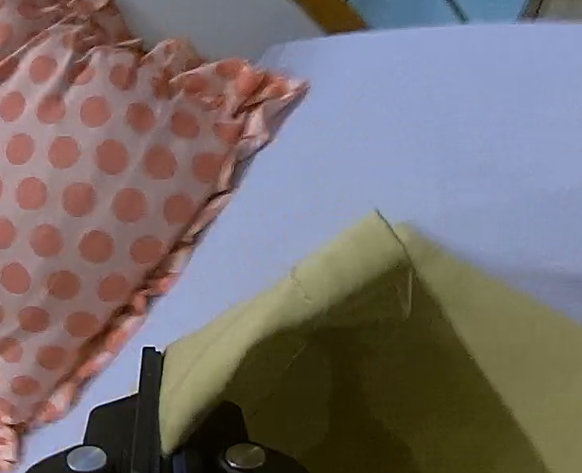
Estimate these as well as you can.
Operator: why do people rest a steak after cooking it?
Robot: Resting lets the juices settle so less runs out when you cut it.
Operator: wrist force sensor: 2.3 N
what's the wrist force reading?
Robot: 2.3 N
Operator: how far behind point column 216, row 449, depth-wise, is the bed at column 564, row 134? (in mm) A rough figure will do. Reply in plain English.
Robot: by 115 mm
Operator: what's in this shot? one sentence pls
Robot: A close, tilted view of an olive-yellow piece of fabric on a pale lavender-blue sheet, with a ruffled pink polka-dot cloth item at upper left and black gripper parts at the bottom.
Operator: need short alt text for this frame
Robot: Olive fabric over gripper, polka-dot ruffled cloth behind
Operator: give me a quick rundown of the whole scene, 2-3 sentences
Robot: The camera is looking at a pale lavender-blue cloth surface with olive-yellow fabric bunched up in the lower part of the frame. Black gripper parts show at the bottom edge, partly covered by the fabric. A pink item with darker reddish dots and a ruffled edge, possibly a pillow, is at upper left.
